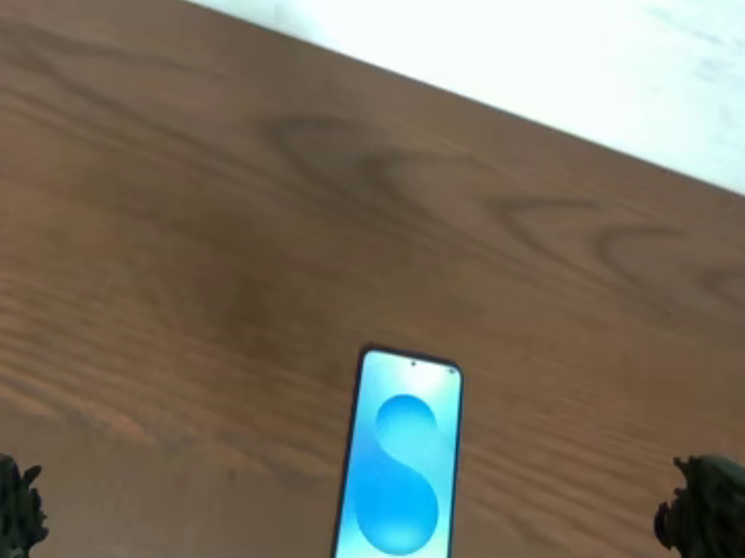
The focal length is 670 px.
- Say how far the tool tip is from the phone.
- 364 millimetres
